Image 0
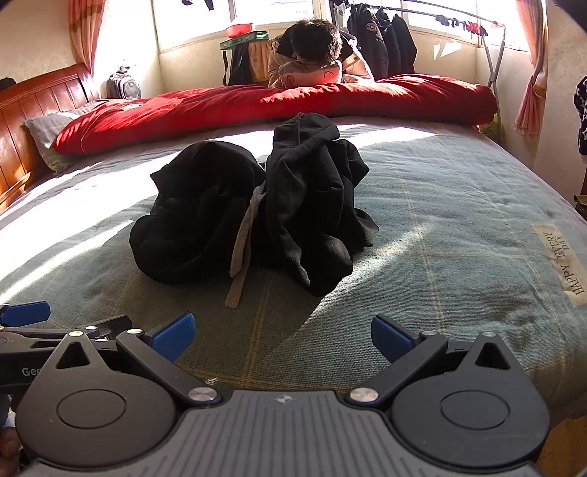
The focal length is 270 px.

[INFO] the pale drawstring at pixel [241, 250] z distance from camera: 23.3 centimetres.
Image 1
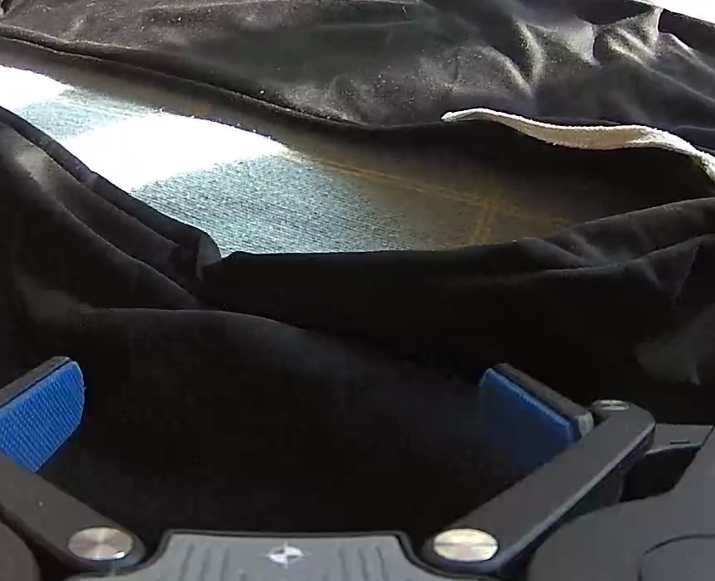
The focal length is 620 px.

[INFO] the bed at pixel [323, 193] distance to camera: 28.1 centimetres.
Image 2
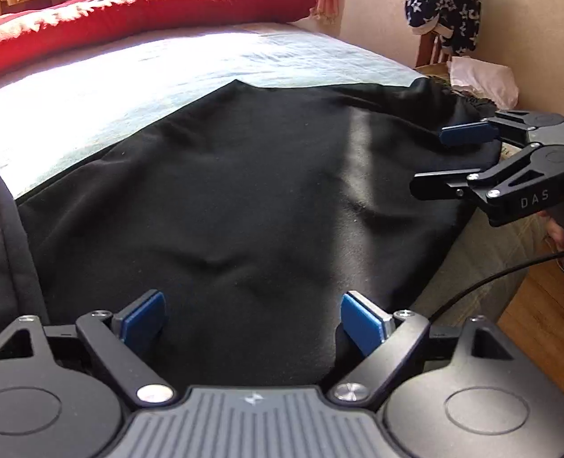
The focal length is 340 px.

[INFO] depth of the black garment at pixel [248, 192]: 21.9 centimetres.
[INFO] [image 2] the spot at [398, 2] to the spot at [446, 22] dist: 53.0 centimetres.
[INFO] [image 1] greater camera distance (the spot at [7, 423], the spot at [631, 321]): The spot at [631, 321].
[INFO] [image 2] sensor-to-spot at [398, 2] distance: 137.5 centimetres.
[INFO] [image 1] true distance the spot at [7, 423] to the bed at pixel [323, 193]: 20.6 centimetres.
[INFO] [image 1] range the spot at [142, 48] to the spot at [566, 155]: 25.6 centimetres.
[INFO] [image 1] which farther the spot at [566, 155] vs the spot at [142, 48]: The spot at [142, 48].
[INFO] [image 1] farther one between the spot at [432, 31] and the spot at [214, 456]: The spot at [432, 31].
